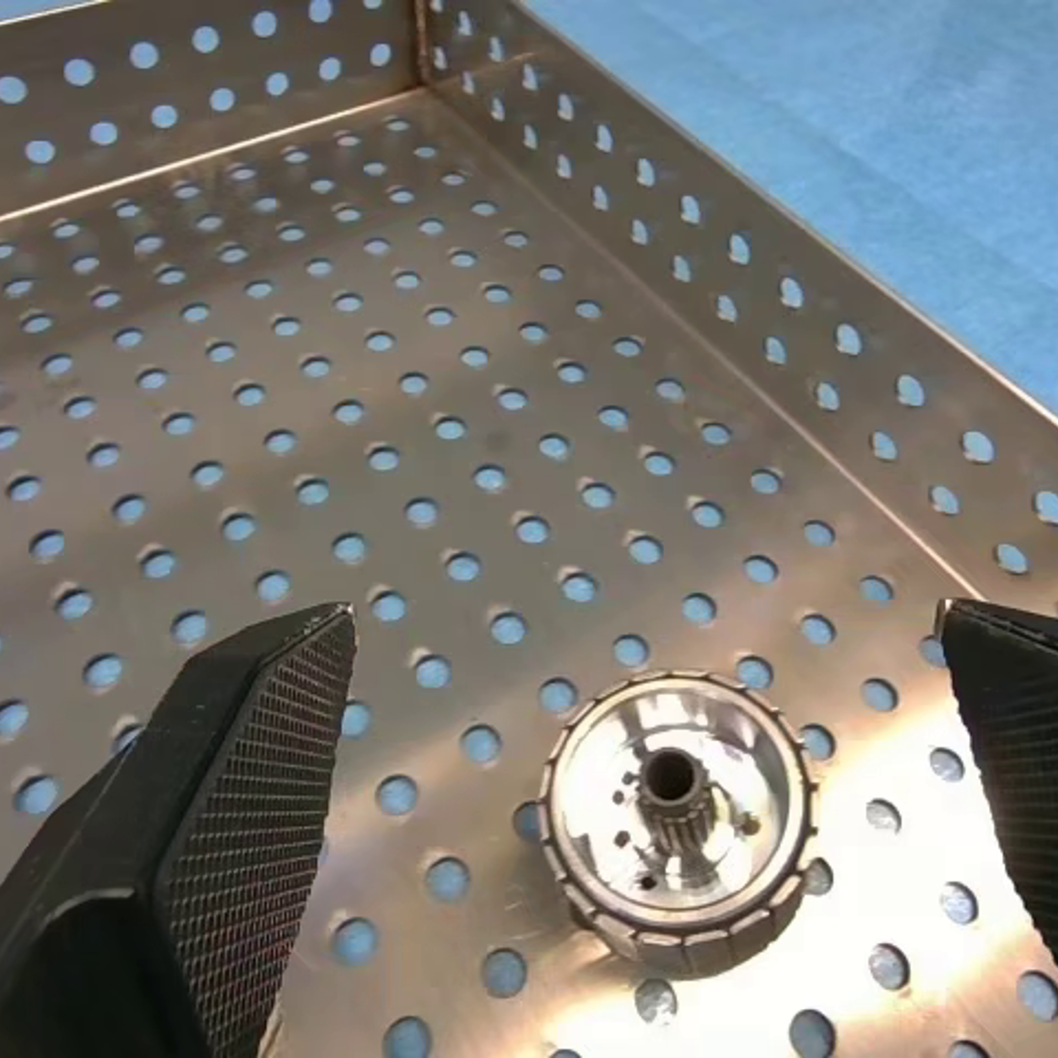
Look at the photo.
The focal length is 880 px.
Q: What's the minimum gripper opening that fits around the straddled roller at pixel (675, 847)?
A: 43mm
